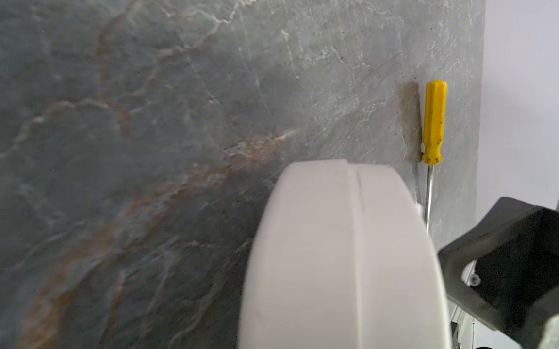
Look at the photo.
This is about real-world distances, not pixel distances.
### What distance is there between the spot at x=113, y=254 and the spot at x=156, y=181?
about 20 mm

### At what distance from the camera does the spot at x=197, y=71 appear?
about 106 mm

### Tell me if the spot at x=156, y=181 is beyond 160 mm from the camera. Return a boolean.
false

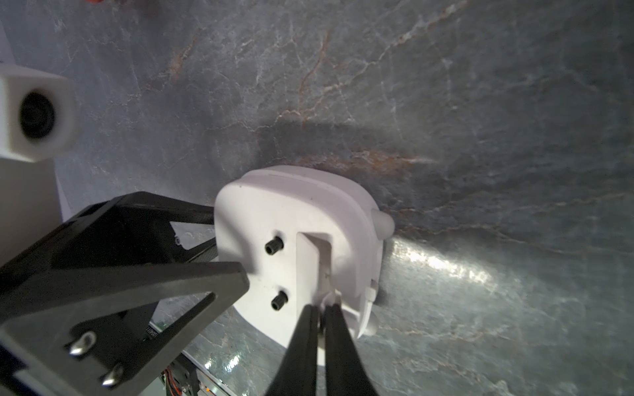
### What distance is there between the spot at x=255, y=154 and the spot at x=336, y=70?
about 73 mm

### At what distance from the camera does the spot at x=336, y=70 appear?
about 110 mm

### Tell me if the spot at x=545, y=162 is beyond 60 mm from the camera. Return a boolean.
true

